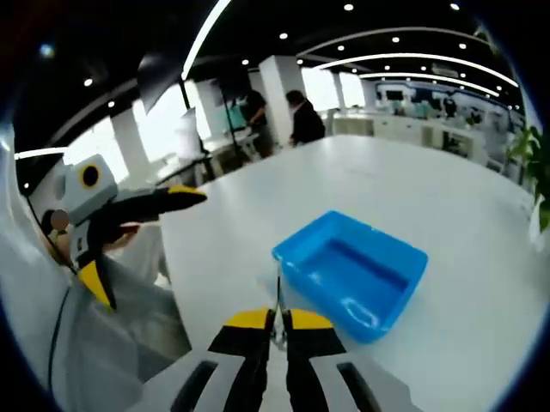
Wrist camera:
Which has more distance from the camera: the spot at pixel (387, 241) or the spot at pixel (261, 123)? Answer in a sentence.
My answer is the spot at pixel (261, 123).
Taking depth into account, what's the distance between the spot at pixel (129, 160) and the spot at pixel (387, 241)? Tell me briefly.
Close to 14.6 feet.
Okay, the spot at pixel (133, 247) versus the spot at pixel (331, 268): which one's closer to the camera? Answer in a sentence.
The spot at pixel (331, 268) is closer to the camera.
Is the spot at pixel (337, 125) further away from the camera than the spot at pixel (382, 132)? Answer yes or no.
yes
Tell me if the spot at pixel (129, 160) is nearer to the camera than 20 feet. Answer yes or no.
yes
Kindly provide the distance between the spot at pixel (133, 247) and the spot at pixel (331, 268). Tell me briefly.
Approximately 3.1 feet.
